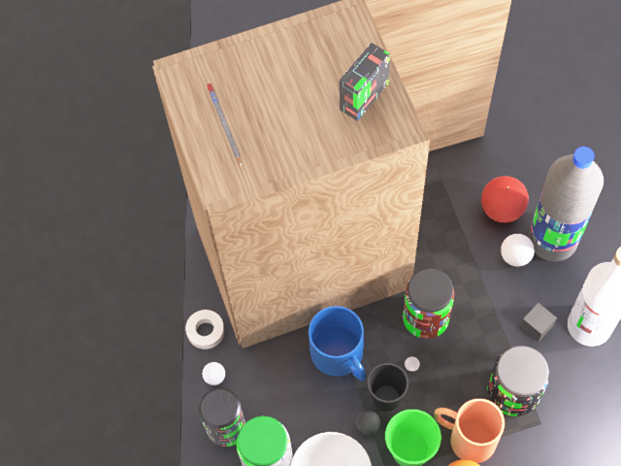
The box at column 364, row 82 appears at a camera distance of 5.1 ft.
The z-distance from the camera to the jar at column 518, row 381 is 6.2 ft.
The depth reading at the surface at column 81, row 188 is 10.0 ft.
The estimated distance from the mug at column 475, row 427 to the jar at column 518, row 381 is 0.4 ft.
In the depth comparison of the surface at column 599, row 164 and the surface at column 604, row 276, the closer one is the surface at column 604, row 276.
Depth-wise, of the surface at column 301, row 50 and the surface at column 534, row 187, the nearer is the surface at column 301, row 50.
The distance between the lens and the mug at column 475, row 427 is 6.5 ft.
